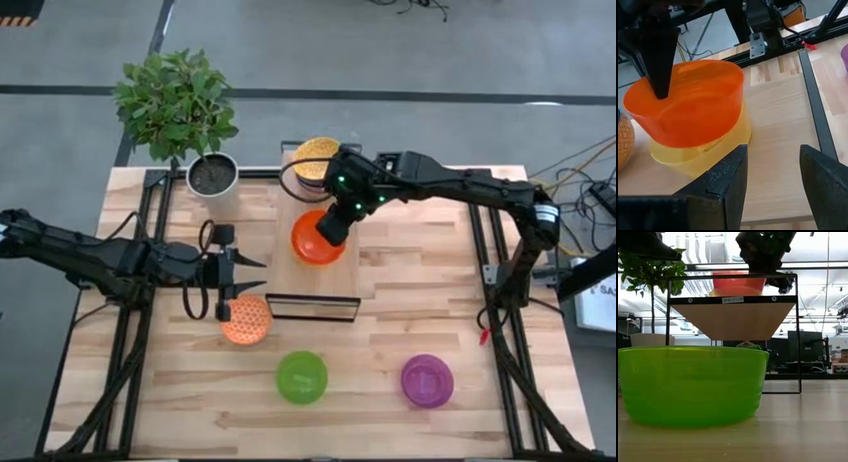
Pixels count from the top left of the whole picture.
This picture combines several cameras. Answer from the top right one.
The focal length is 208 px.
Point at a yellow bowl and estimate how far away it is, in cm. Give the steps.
Position in the image: (702, 153)
Edges: (661, 163), (750, 125)
Span in pixels = sqrt((750 - 661)^2 + (163 - 125)^2) = 97 px
Physical span: about 10.1 cm
Distance = focal length * physical span / span in pixels = 208 * 10.1 / 97 = 21.7 cm
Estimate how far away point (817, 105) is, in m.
0.194
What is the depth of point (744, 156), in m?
0.093
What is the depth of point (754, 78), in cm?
61.0
